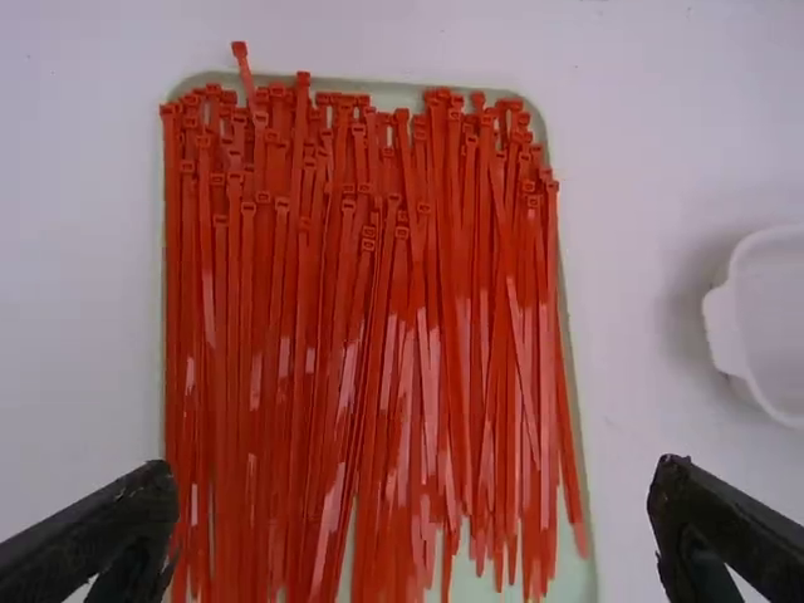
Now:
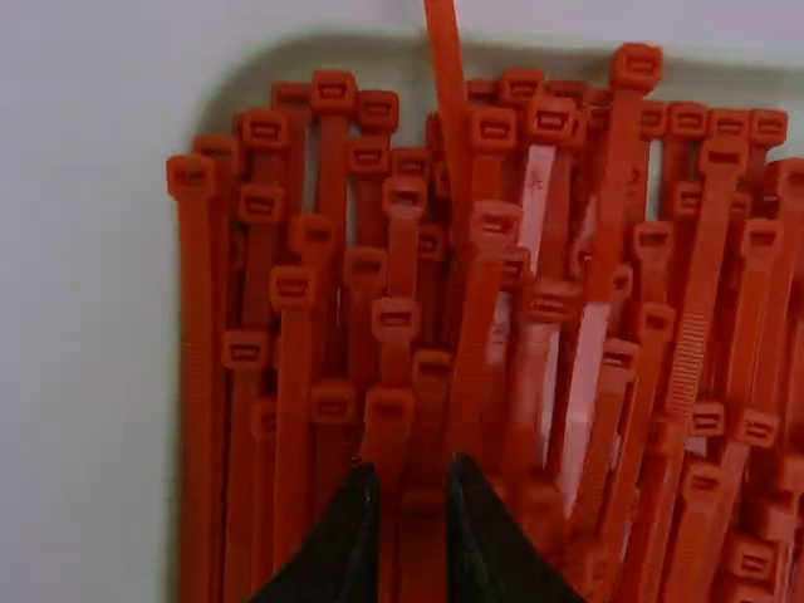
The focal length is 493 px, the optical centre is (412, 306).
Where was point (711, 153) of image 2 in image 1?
[341, 106]
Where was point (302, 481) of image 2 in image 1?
[208, 203]
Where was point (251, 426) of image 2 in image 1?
[190, 189]
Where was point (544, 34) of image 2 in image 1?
[285, 73]
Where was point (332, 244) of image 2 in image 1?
[215, 133]
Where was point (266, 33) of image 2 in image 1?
[189, 73]
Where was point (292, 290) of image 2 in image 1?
[202, 142]
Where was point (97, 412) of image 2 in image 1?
[130, 196]
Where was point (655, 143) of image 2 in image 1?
[327, 106]
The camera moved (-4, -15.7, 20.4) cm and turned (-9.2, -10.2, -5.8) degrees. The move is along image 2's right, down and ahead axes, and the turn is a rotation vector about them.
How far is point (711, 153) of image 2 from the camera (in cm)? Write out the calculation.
Match in image 1: (341, 106)
Lens distortion: small
With the camera's turn undone = (341, 106) rotated by (9.2, 10.2, 5.8) degrees = (453, 6)
Parallax in x = 453 - 711 = -258 px
Pixels from centre = 453 - 412 = 41 px
Depth = (focal length * move right - pixels from centre * move ahead) / parallax = (493 * (-4) - 41 * 20.4) / (-258) = (-1972 - 836.4) / (-258) = -2808.4 / (-258) = 10.9 cm
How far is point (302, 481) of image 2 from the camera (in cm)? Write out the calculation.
Match in image 1: (208, 203)
Lens distortion: small
With the camera's turn undone = (208, 203) rotated by (9.2, 10.2, 5.8) degrees = (312, 109)
Parallax in y = 109 - 481 = -372 px
Pixels from centre = 109 - 306 = -197 px
Depth = (focal length * move down - pixels from centre * move ahead) / parallax = (493 * (-15.7) - (-197) * 20.4) / (-372) = (-7740.1 - (-4018.8)) / (-372) = -3721.3 / (-372) = 10.0 cm
